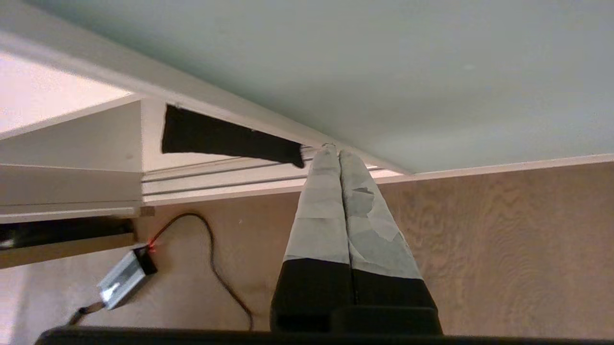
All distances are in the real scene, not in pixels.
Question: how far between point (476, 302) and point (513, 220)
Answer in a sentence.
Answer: My estimate is 203 mm.

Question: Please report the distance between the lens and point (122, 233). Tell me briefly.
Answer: 1081 mm or so.

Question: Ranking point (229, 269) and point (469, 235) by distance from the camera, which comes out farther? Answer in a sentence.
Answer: Point (229, 269) is further away.

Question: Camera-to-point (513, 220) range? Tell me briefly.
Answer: Somewhere near 676 mm.

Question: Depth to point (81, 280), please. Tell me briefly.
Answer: Estimated at 1217 mm.

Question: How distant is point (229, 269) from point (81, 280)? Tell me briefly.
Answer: Best guess: 735 mm.

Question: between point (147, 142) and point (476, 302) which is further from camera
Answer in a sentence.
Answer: My answer is point (147, 142).

